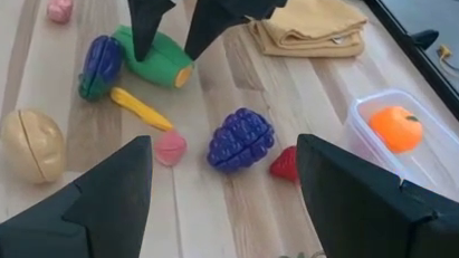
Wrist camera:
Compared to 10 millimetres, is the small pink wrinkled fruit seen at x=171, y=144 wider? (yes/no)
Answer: Yes
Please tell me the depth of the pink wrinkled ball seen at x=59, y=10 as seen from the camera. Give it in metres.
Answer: 0.386
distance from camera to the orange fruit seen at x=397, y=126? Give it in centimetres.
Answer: 39.2
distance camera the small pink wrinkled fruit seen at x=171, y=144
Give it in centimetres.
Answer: 31.1
